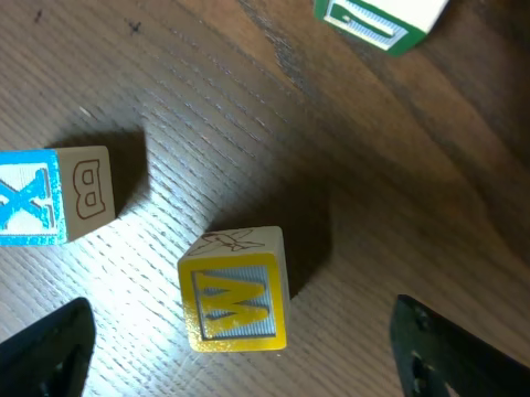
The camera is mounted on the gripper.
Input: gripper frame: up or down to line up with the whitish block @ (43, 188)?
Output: Move the gripper up.
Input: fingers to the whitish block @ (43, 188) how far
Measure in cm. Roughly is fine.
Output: 7 centimeters from the fingertips.
